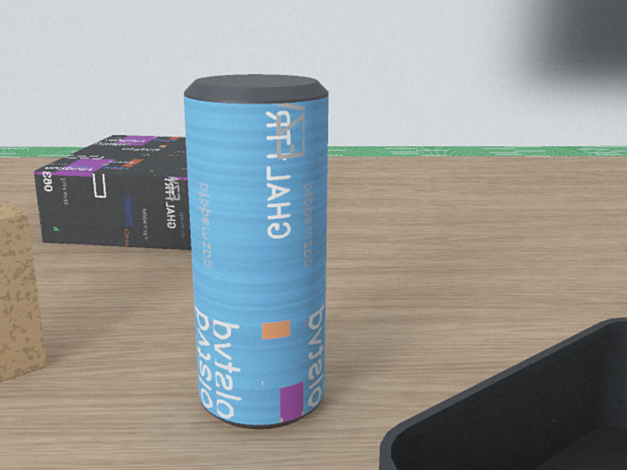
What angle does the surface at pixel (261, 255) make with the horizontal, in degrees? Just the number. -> 90
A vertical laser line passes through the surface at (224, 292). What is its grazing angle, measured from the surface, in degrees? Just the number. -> 0
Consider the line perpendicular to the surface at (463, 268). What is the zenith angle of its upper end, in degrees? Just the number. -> 0
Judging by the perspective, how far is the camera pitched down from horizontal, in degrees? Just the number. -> 19
